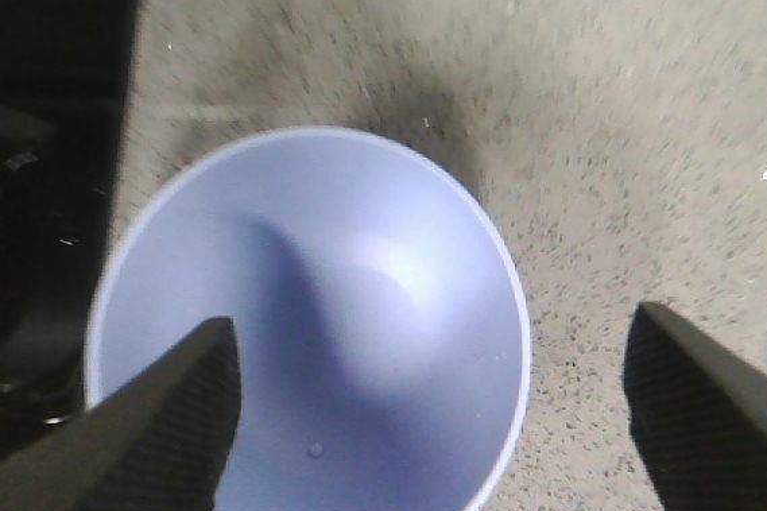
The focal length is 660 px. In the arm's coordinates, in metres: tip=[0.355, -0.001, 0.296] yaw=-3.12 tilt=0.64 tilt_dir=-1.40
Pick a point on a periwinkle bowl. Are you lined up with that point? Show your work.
Periwinkle bowl: at (310, 313)
Where the gripper would land if lowered straight down: (480, 360)
Error right in the picture: about -0.073 m
Error up in the picture: about 0.022 m
Picture right, in the arm's axes = (cos(yaw), sin(yaw)) = (cos(-3.12), sin(-3.12)) = (-1.000, -0.022)
Picture up, in the arm's axes = (-sin(yaw), cos(yaw)) = (0.022, -1.000)
Move = error right * picture right + error up * picture up = -0.073 * (-1.000, -0.022) + 0.022 * (0.022, -1.000) = (0.073, -0.020) m
Goal = tip + move = (0.355, -0.001) + (0.073, -0.020) = (0.428, -0.021) m
Length of the move = sqrt(0.073^2 + (-0.020)^2) = 0.076 m
Lined up (within 0.02 m)? 0.076 >= 0.02, so no
